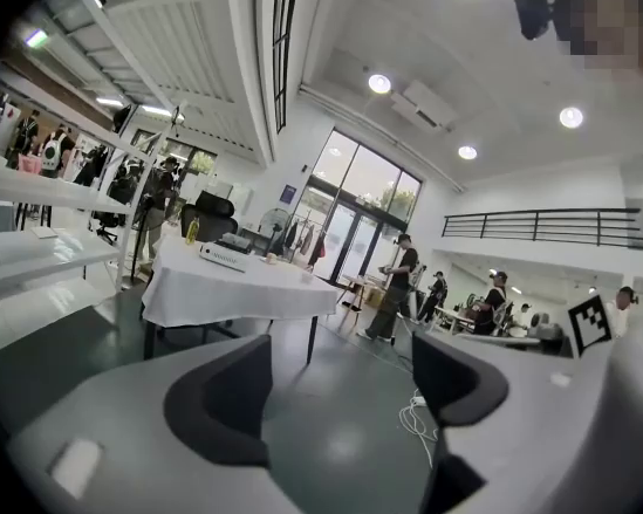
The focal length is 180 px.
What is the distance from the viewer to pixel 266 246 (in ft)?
14.046

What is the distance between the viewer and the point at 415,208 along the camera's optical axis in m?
5.211

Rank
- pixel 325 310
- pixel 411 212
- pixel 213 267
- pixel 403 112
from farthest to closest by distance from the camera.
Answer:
pixel 411 212 → pixel 403 112 → pixel 325 310 → pixel 213 267

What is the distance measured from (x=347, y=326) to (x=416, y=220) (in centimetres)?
437.8

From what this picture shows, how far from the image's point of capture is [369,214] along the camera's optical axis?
512.8cm

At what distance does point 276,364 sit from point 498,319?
10.008ft

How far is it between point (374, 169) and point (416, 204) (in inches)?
74.04

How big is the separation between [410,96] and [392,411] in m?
5.747

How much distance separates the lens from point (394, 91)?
10.008ft

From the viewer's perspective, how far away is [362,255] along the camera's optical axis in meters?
5.263

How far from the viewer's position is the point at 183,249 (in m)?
0.852

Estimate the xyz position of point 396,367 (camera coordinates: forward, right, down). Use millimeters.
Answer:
(1801, 863, 1339)

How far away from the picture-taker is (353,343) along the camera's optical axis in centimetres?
213.6

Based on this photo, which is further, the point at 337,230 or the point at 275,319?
the point at 337,230

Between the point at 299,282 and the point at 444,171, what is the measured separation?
6178mm

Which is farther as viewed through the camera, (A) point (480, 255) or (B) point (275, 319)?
(A) point (480, 255)

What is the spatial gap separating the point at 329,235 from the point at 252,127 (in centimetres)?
332.8

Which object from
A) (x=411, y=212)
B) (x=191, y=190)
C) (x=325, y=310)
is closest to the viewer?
(x=325, y=310)

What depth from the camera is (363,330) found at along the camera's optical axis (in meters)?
2.568

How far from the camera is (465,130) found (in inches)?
120.72

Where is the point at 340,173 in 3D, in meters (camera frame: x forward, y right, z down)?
(4.819, 0.512, -2.443)

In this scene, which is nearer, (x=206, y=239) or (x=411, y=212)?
(x=206, y=239)

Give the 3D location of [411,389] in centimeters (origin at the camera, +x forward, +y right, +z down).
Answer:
(140.9, 87.3, 136.9)
